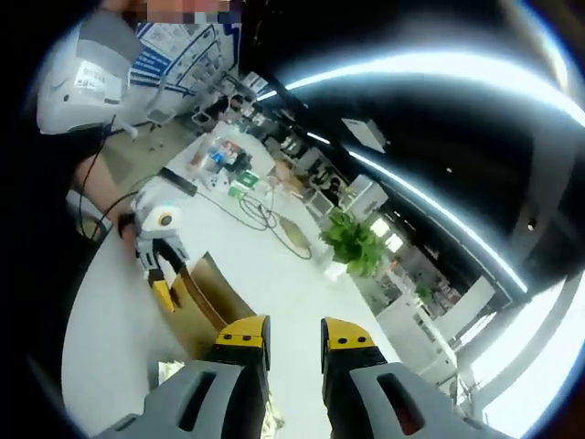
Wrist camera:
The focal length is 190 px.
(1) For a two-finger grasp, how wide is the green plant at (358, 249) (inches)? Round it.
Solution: 8
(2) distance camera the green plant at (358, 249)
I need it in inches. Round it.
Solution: 32
